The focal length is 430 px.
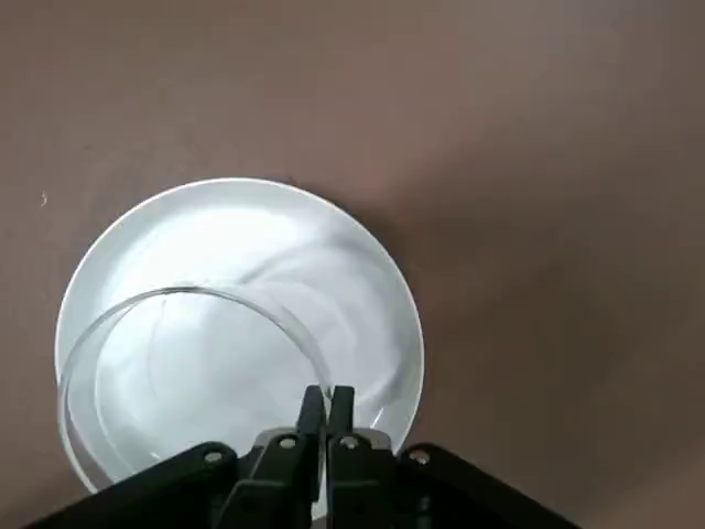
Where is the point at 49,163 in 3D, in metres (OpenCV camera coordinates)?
(-0.159, -0.056, 0.220)

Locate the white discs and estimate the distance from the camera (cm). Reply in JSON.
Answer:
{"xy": [243, 320], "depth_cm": 19.1}

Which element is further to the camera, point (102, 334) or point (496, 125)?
point (496, 125)

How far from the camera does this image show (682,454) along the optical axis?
0.248 metres

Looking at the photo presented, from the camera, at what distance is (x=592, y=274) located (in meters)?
0.234

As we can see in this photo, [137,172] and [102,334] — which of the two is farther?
[137,172]

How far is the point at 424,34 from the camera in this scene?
0.711 ft

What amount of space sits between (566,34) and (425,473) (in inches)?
8.95

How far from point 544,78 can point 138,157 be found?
0.215 meters

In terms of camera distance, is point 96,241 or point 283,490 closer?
point 283,490

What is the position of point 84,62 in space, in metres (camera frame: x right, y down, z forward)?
(-0.137, -0.105, 0.214)

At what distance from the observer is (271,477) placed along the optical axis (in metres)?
0.093

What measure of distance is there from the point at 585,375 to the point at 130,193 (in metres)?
0.268

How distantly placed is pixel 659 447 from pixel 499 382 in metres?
0.105

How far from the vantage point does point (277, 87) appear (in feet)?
0.715

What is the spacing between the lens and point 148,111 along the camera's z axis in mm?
218

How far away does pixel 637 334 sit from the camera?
0.784 feet

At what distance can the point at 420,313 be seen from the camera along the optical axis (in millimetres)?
234
